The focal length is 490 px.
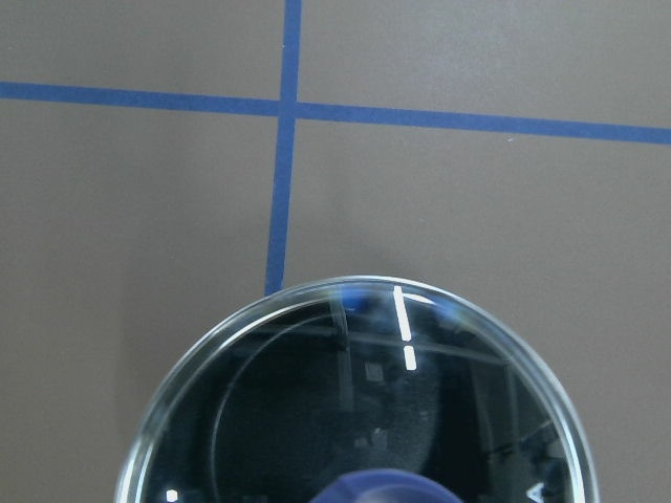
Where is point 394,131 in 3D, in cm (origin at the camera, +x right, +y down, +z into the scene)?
(3.5, -7.2, 28.6)

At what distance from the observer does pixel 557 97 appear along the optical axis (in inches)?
11.47

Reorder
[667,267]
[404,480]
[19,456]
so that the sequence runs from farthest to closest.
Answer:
[667,267], [19,456], [404,480]

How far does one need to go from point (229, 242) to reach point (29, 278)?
0.365ft

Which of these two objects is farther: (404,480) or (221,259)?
(221,259)

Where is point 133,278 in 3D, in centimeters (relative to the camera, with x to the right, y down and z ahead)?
(-11.3, 1.4, 27.1)

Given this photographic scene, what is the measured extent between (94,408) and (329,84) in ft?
0.737

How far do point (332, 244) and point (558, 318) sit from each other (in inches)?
5.31

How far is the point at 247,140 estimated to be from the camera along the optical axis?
28.3 cm

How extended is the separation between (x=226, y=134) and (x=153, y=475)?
185 millimetres

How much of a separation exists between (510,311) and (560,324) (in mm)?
30

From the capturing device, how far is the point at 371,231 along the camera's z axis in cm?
27.9

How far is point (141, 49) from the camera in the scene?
28.7cm

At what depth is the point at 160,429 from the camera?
238mm

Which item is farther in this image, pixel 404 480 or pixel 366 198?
pixel 366 198

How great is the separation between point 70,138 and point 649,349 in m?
0.352

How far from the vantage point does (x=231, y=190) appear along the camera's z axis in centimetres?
27.9

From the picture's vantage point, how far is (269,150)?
0.282 meters

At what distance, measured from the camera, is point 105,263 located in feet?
0.892

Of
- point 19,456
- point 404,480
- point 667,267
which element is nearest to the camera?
point 404,480

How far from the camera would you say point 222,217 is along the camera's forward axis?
277 millimetres

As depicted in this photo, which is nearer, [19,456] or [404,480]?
[404,480]

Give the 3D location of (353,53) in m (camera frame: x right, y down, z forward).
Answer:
(0.011, -0.119, 0.291)
